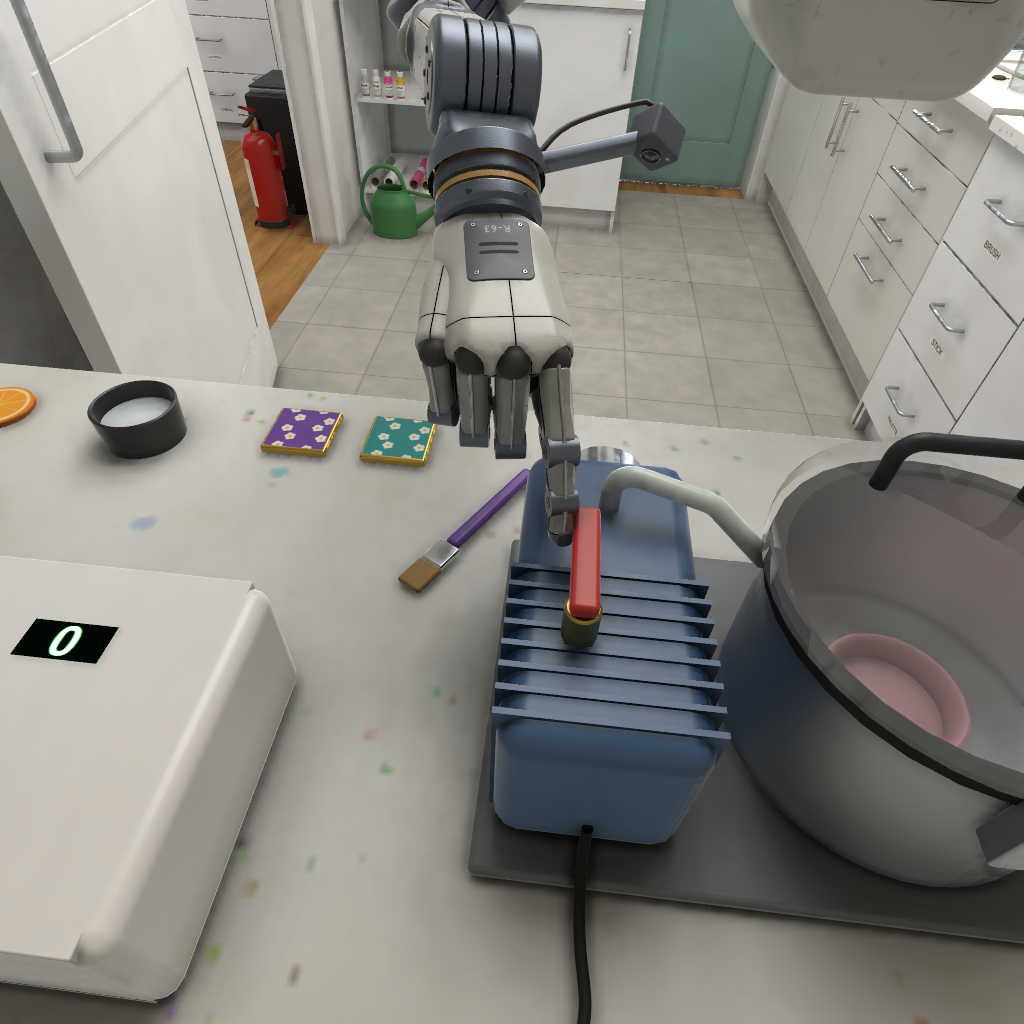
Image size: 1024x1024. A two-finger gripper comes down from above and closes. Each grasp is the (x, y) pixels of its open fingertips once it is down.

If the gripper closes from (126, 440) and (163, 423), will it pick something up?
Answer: No

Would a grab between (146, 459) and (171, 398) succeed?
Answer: Yes

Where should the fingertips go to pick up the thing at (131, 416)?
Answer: [[92, 448], [196, 416]]

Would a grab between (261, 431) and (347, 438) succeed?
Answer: Yes

